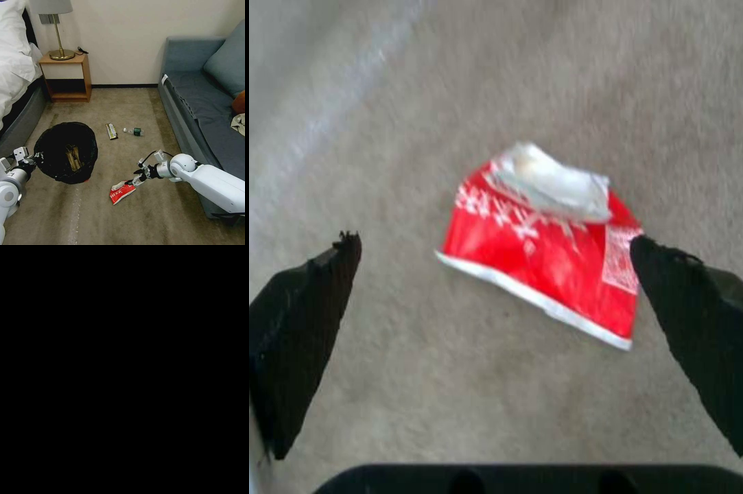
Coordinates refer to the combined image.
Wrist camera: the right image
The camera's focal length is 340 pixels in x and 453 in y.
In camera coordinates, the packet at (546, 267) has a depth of 0.277 m.
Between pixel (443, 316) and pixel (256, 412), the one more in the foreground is pixel (256, 412).
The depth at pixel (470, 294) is 0.309 m.
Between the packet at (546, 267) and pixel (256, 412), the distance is 0.229 m.
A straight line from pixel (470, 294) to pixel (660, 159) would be 0.183 m long.
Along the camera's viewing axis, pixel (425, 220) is 0.339 m out.
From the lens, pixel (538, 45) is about 0.337 m away.
